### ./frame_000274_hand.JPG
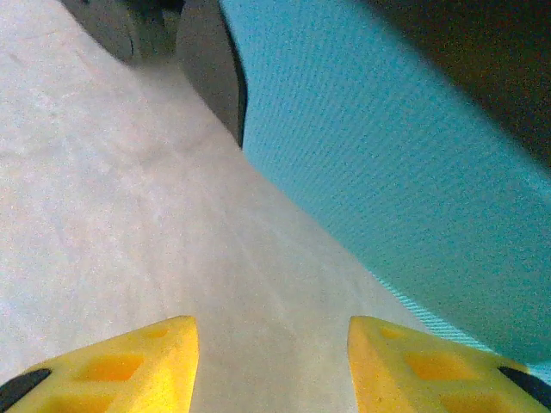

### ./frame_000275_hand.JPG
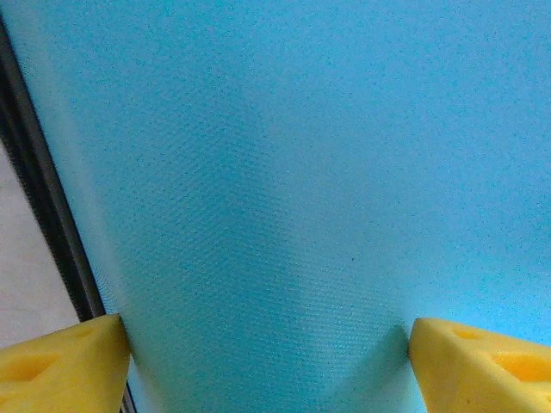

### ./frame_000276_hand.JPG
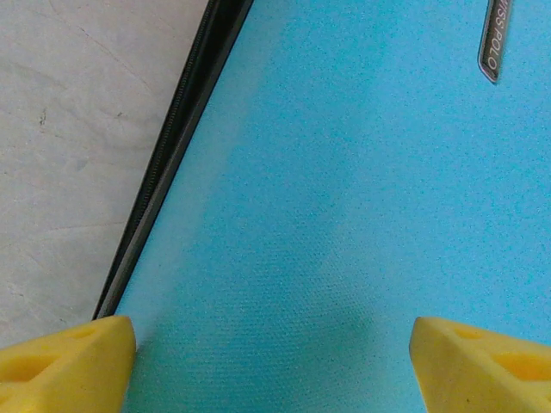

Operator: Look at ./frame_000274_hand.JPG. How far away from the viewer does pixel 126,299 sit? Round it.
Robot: 11 centimeters.
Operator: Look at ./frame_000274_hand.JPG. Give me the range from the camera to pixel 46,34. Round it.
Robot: 13 centimeters.
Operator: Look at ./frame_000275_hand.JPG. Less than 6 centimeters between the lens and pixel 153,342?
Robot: No.
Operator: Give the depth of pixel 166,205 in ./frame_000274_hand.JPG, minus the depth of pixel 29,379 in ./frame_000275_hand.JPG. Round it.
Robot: 5 centimeters.
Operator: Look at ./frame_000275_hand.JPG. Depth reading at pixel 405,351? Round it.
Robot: 11 centimeters.
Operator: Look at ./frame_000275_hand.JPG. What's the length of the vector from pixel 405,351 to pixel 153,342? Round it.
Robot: 8 centimeters.
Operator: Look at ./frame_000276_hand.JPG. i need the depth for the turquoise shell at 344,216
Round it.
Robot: 11 centimeters.
